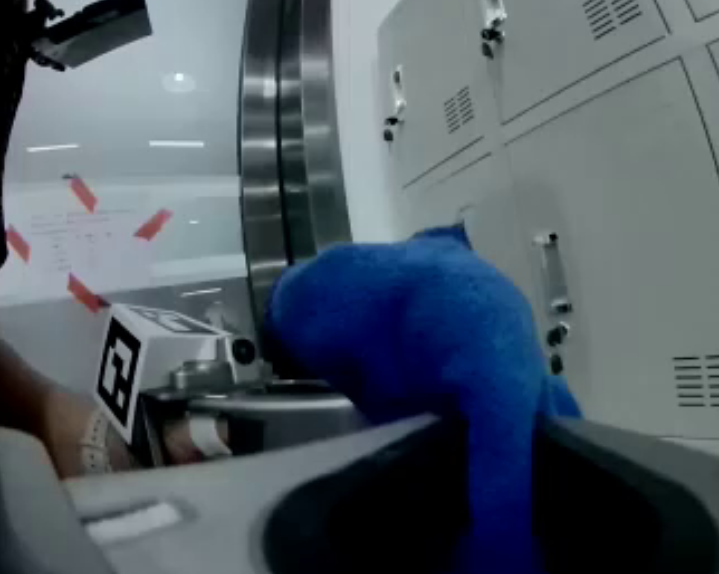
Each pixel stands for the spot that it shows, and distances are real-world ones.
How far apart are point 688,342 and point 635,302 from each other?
7.4cm

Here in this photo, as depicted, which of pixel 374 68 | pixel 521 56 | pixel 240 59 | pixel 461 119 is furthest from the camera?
pixel 240 59

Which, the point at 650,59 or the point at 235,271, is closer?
the point at 650,59

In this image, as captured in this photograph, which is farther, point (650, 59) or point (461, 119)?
point (461, 119)

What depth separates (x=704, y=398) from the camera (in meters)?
0.218

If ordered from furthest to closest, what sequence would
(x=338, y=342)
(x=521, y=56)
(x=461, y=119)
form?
(x=461, y=119) > (x=521, y=56) > (x=338, y=342)

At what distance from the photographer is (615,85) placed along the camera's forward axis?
0.257 m

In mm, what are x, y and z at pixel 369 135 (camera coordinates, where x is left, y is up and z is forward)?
(-7, 342, 743)

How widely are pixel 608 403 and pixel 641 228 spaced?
0.731 feet

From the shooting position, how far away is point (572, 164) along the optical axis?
0.329 metres

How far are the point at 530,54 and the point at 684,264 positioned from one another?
351mm

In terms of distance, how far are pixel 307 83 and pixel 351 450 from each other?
31.04 inches

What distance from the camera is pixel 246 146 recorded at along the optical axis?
2.772ft

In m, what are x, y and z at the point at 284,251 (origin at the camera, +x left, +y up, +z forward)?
(0.178, 0.082, 0.843)

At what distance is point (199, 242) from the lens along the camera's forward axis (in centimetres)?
82.3

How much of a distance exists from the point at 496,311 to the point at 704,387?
0.336 metres

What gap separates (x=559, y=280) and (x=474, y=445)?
1.170ft

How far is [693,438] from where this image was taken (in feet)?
0.758

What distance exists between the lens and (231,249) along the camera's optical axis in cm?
83.3

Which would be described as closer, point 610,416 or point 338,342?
point 338,342

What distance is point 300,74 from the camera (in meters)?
0.701

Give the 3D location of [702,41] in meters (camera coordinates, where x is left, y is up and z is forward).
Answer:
(-0.307, 0.244, 0.157)

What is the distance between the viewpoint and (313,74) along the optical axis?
0.703 m
